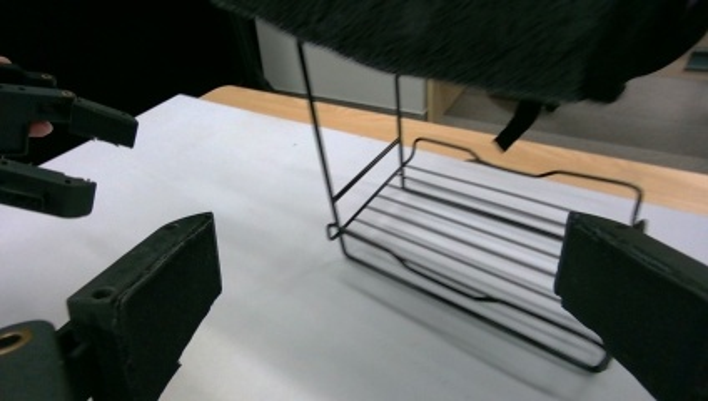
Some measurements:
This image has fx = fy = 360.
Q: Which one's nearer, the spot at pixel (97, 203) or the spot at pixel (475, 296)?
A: spot at pixel (475, 296)
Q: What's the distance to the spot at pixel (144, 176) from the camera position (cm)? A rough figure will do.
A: 47
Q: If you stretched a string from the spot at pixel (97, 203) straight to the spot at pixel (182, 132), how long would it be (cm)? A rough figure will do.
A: 17
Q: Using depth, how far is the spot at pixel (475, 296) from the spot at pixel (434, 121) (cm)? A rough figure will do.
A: 147
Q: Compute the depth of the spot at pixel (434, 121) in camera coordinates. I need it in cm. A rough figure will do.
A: 165
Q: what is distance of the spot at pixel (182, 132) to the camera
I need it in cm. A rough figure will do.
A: 56
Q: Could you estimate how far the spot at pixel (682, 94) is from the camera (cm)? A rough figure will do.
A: 159
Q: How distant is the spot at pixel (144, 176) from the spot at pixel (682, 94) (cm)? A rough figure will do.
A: 210
